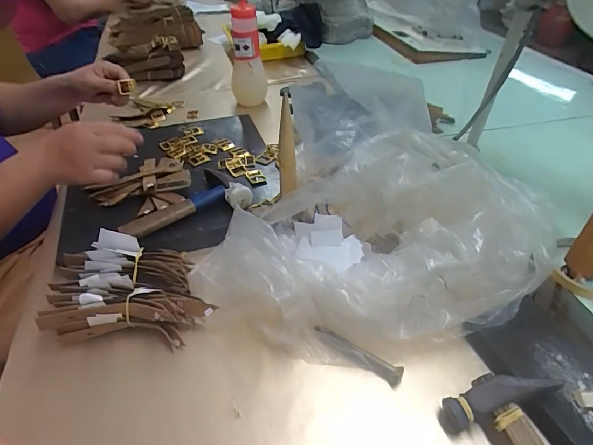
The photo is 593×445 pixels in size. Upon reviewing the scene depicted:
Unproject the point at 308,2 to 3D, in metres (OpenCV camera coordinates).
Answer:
(0.028, -0.500, 0.923)

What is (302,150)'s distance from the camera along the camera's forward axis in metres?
0.53

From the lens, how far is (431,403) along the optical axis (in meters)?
0.34

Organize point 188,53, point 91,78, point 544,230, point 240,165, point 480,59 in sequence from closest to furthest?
point 544,230 → point 240,165 → point 91,78 → point 480,59 → point 188,53

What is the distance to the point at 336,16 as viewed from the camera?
2.991ft

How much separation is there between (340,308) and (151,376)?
7.56 inches

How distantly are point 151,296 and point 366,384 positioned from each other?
0.744 feet

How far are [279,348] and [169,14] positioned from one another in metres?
1.11

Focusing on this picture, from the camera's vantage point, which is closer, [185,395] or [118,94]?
[185,395]

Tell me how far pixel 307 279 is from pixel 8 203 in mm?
366

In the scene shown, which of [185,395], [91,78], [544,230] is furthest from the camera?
[91,78]

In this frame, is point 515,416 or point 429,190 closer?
point 515,416

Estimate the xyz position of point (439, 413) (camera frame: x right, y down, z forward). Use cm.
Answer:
(12.5, 16.8, 33.9)

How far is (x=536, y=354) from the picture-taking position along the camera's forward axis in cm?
35.8

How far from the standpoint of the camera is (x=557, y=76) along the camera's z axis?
762 millimetres

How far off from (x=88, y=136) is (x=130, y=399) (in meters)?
0.31

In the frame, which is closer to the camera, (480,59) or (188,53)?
(480,59)

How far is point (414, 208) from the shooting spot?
0.43m

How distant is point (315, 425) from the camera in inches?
13.07

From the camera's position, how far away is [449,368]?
36.9 centimetres

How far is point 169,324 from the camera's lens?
1.303 ft

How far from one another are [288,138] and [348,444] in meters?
0.32

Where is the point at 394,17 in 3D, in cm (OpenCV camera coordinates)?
(24.7, -51.4, 101.6)
